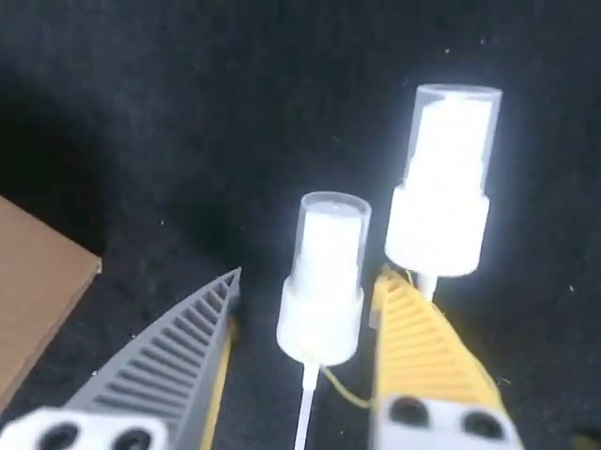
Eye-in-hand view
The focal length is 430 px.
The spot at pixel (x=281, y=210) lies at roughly twelve centimetres from the camera.
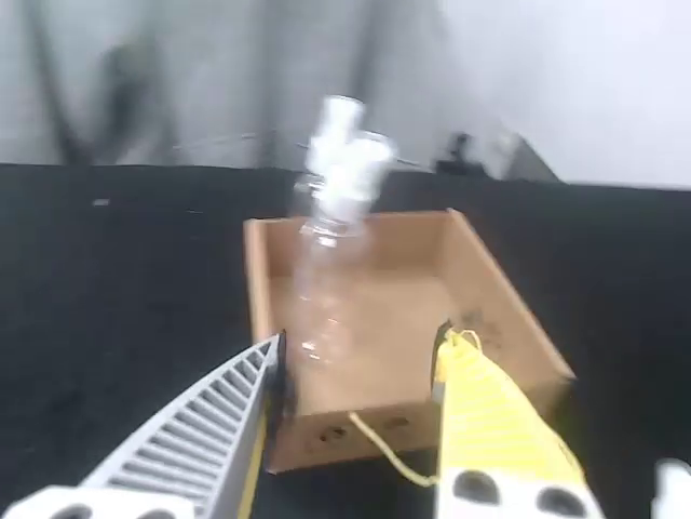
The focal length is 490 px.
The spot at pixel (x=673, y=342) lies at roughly thirty-six centimetres from the camera.
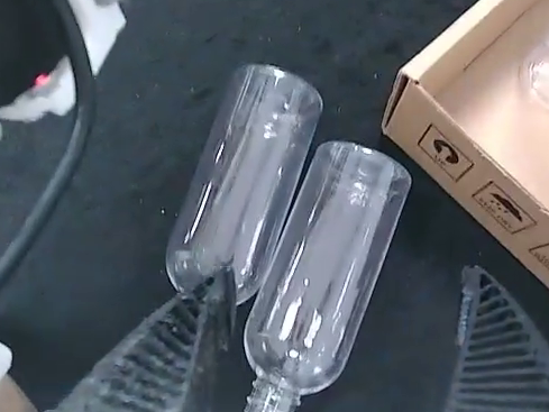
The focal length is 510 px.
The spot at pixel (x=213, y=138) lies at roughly twenty-three centimetres from the camera.
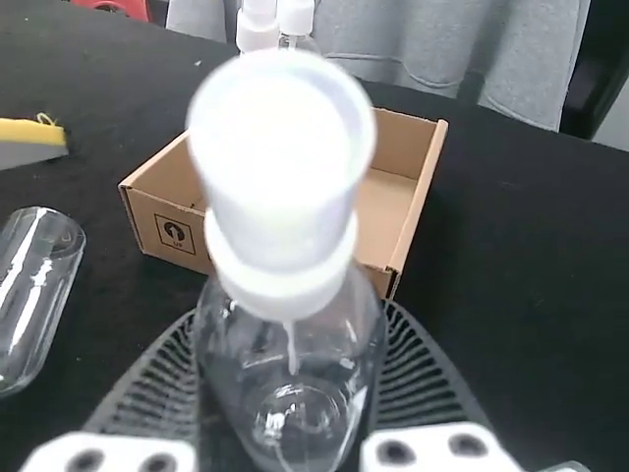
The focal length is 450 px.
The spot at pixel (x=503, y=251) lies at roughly twenty-eight centimetres from the camera.
